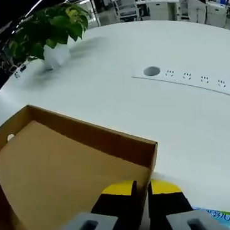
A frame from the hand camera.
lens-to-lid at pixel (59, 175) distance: 163 millimeters
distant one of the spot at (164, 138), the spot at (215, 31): The spot at (215, 31)
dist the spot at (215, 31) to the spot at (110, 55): 530 millimeters
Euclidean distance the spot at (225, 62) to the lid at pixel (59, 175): 467 millimeters
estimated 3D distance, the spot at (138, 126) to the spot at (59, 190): 162 millimeters
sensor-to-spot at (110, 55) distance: 431 millimeters
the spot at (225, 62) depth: 258 millimeters
